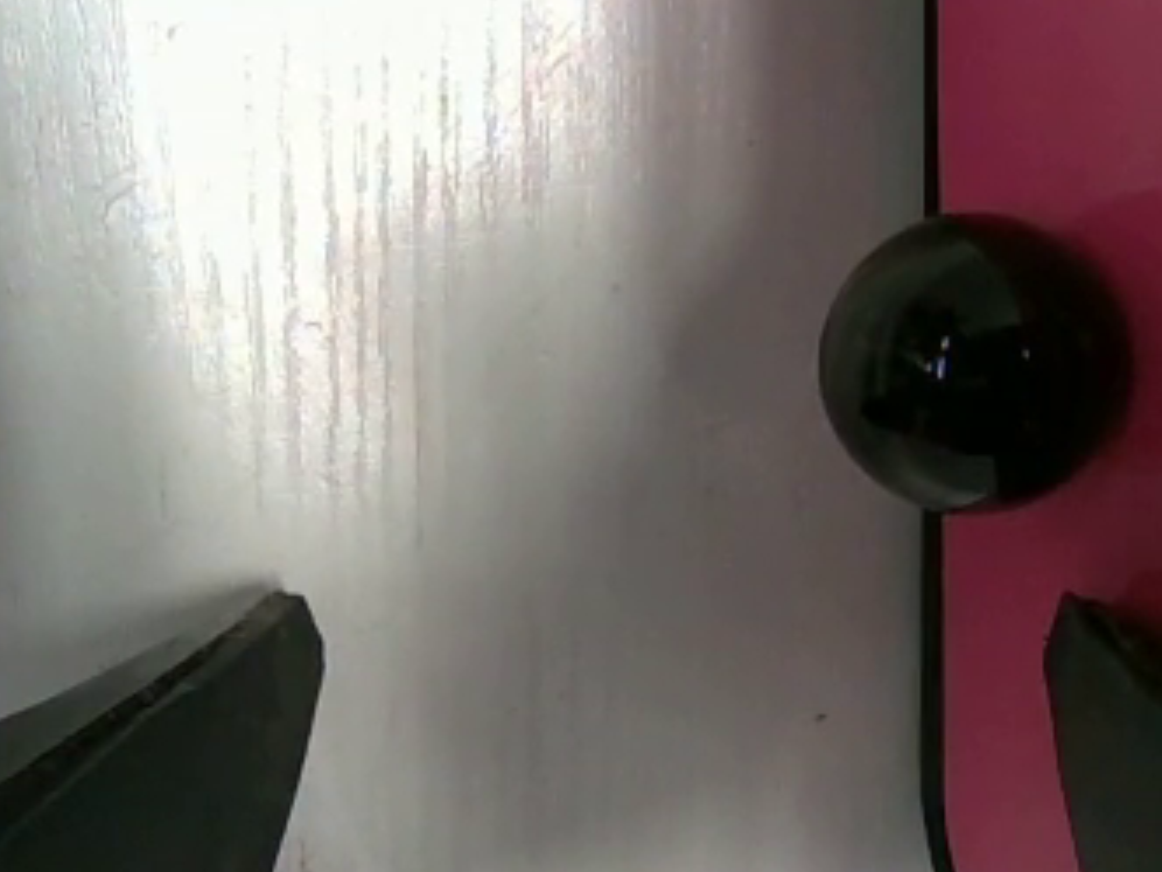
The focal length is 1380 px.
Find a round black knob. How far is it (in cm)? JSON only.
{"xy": [971, 341], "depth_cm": 12.9}
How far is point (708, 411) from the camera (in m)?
0.165
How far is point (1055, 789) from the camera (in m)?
0.155
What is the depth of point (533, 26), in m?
0.145
